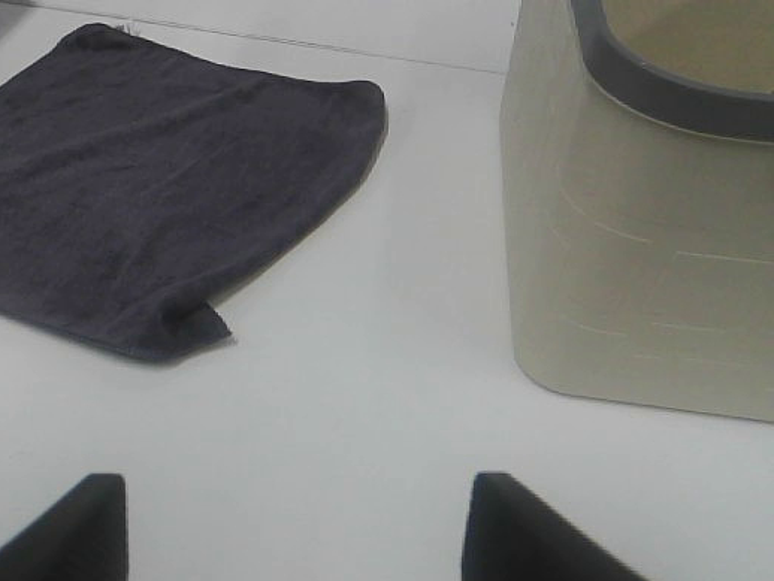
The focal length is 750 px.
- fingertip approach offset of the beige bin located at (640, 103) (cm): 20
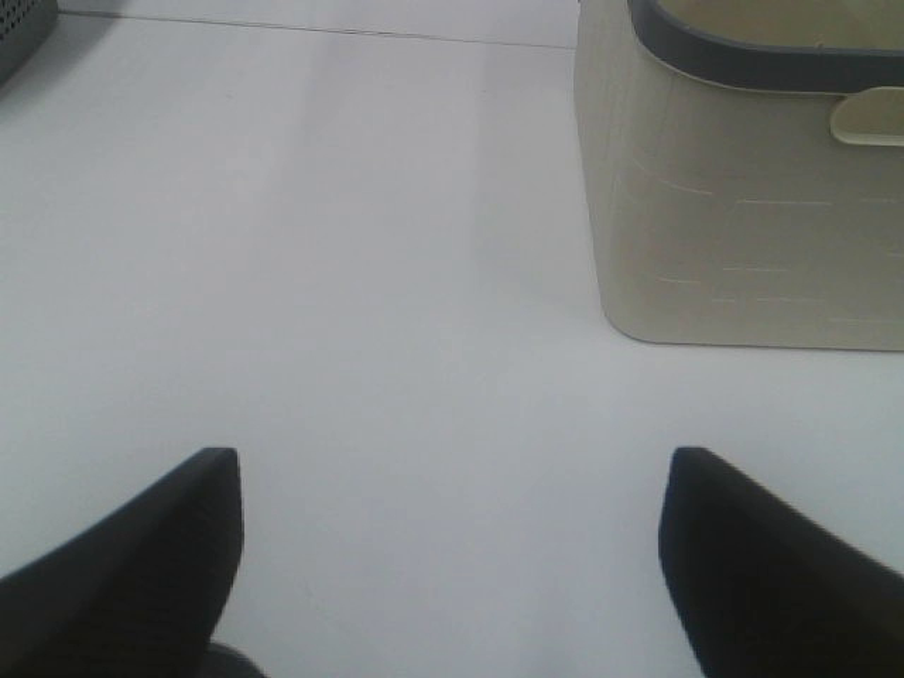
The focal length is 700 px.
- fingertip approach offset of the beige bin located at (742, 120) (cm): 21
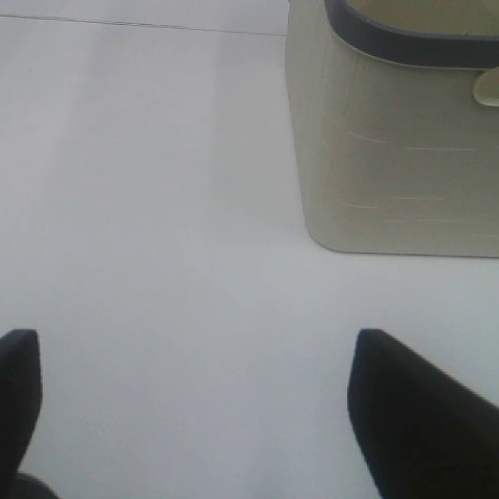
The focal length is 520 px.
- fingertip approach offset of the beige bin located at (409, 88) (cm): 21
